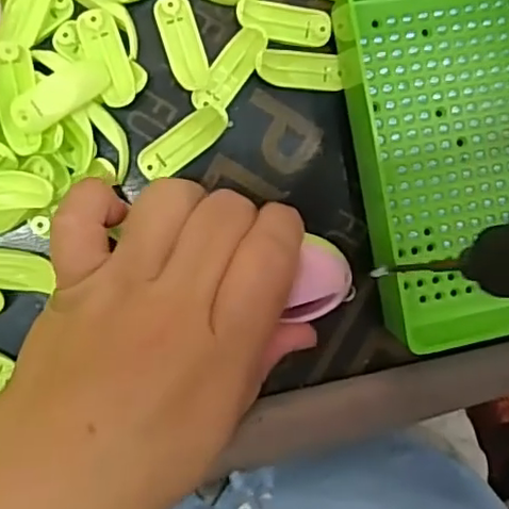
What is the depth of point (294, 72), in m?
0.279
